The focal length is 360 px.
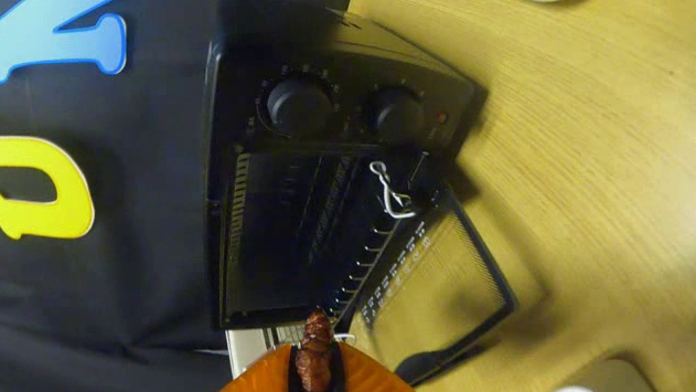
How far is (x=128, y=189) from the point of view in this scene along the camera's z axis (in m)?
0.552

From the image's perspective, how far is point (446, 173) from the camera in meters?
0.299

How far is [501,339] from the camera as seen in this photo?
0.231m

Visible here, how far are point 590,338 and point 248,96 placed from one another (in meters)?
0.258

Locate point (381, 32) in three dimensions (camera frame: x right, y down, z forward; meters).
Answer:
(0.033, -0.166, 0.286)

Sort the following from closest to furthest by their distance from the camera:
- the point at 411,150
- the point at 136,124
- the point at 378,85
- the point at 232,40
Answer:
1. the point at 232,40
2. the point at 378,85
3. the point at 411,150
4. the point at 136,124

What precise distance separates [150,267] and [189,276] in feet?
0.298

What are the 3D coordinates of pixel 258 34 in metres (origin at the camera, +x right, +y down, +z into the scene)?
(-0.048, -0.104, 0.175)

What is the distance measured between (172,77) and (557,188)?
50.6 cm

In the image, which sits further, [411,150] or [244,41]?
[411,150]

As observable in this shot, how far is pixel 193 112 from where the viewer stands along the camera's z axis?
501 mm

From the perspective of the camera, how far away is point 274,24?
0.680 feet

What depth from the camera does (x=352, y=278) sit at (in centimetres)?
33.8

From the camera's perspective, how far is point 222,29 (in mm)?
175

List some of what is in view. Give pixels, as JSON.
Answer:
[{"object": "wire rack", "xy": [361, 269]}]

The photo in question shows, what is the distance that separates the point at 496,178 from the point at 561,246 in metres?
0.078

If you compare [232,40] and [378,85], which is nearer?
[232,40]

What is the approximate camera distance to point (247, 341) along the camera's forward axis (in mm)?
536
